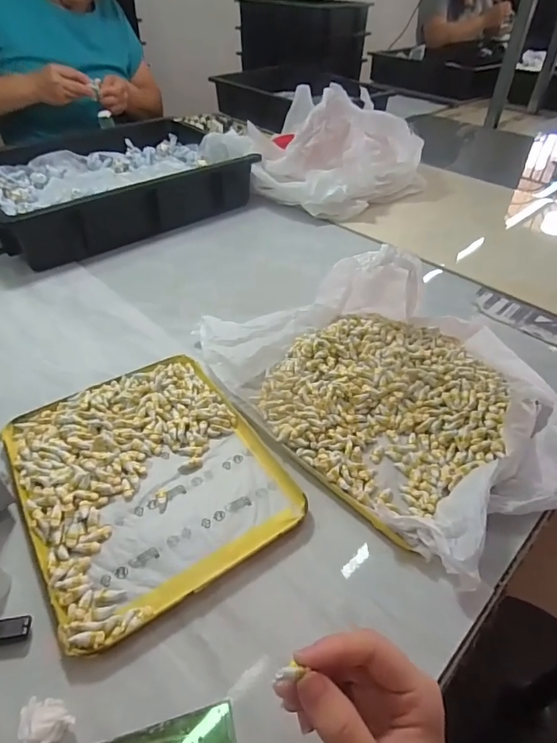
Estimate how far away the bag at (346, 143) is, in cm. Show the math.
Opposite edges: (252, 142), (423, 142)
True span ~ 32.1 cm
Span in the image = 423 - 252 = 171 px
Focal length ~ 450 px
Depth = focal length * true span / span in the image = 450 * 32.1 / 171 = 84.5 cm
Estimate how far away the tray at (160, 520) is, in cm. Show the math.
Opposite edges: (59, 644), (300, 489)
True span ~ 26.0 cm
Span in the image = sqrt((300 - 59)**2 + (644 - 489)**2) = 287 px
Depth = focal length * true span / span in the image = 450 * 26.0 / 287 = 40.8 cm
